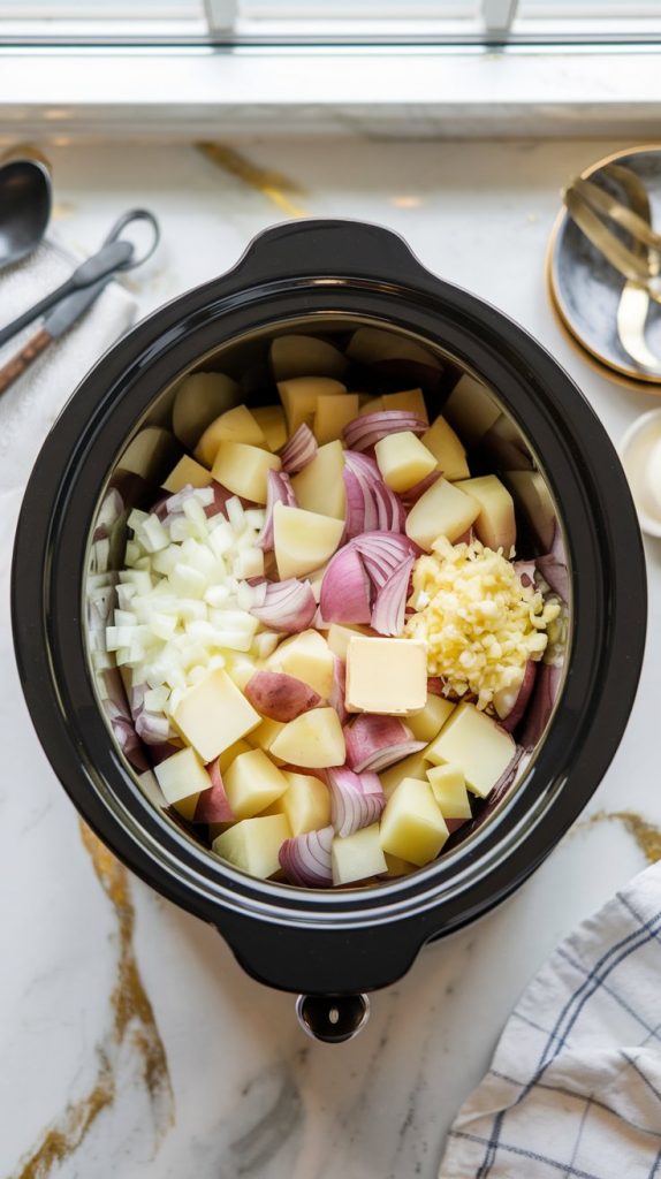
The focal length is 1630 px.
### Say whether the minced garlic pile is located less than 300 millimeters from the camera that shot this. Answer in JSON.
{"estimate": false}

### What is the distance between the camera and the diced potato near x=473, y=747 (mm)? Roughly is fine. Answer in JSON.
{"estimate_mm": 790}

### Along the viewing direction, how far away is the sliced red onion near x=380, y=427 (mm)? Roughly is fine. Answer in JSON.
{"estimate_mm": 833}

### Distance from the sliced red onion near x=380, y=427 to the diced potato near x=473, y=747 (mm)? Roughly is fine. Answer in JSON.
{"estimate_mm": 171}

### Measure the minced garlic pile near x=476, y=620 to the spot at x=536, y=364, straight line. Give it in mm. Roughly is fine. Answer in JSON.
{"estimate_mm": 124}

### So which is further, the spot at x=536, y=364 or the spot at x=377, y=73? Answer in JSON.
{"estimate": "spot at x=377, y=73"}

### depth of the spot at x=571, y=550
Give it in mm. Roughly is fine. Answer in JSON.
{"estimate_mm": 756}

